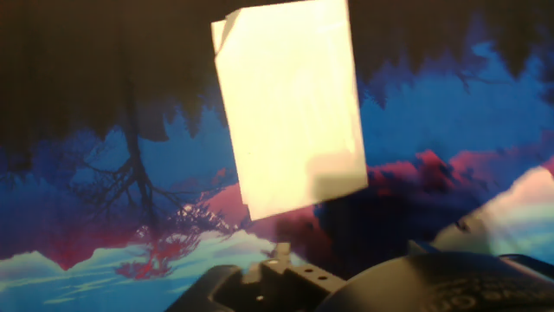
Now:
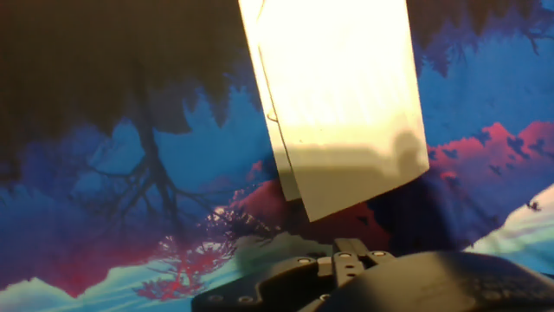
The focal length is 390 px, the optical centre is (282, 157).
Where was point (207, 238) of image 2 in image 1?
[176, 230]
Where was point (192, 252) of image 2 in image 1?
[162, 241]
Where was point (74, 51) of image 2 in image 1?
[80, 69]
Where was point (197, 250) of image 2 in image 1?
[167, 239]
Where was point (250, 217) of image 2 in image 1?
[213, 215]
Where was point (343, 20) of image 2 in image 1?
[294, 56]
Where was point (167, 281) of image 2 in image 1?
[141, 263]
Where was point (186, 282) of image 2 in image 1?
[156, 266]
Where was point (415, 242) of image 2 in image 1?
[355, 249]
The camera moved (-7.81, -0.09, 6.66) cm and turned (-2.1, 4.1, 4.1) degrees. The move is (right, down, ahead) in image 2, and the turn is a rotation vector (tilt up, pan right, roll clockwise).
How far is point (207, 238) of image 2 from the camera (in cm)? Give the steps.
Match in image 1: (176, 230)
Lens distortion: small
Without the rotation = (176, 230) rotated by (2.1, -4.1, -4.1) degrees = (151, 225)
Parallax in x = 151 - 207 = -56 px
Pixels from centre = 151 - 282 = -131 px
Depth = (focal length * move right - pixels from centre * move ahead) / parallax = (390 * (-7.81) - (-131) * 6.66) / (-56) = (-3045.9 - (-872.46)) / (-56) = -2173.44 / (-56) = 38.8 cm
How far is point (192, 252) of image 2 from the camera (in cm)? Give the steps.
Match in image 1: (162, 241)
Lens distortion: small
Without the rotation = (162, 241) rotated by (2.1, -4.1, -4.1) degrees = (138, 238)
Parallax in x = 138 - 192 = -54 px
Pixels from centre = 138 - 282 = -144 px
Depth = (focal length * move right - pixels from centre * move ahead) / parallax = (390 * (-7.81) - (-144) * 6.66) / (-54) = (-3045.9 - (-959.04)) / (-54) = -2086.86 / (-54) = 38.6 cm
